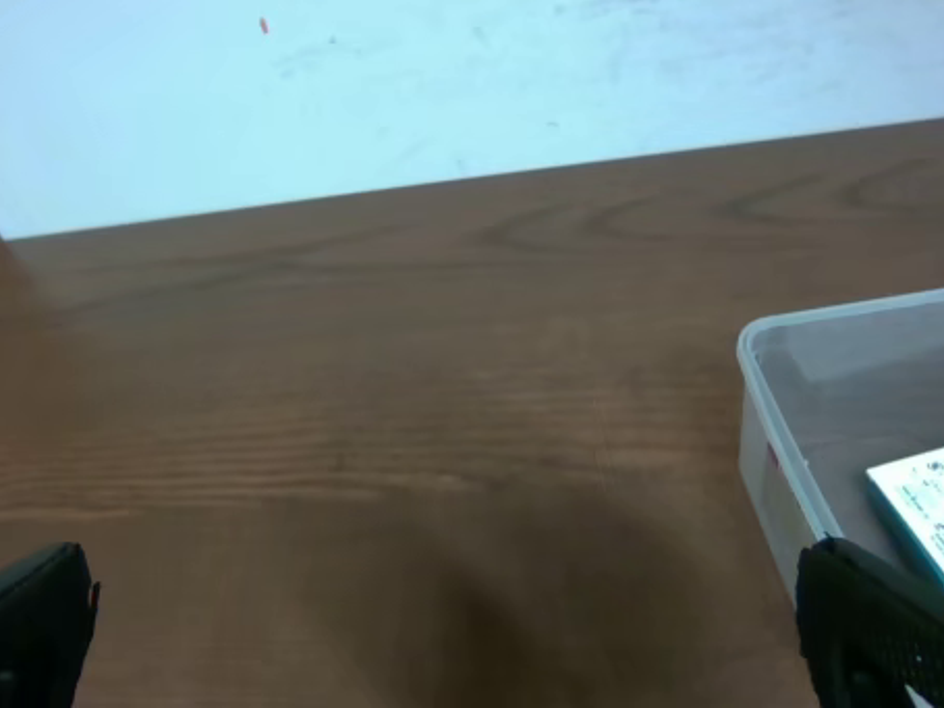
how far ahead of the gripper tips is the box at column 891, row 376 along its axis
Report lengths in millimeters.
234

Tell me whether the box at column 891, row 376 sits left of the fingers. (yes/no)
No.

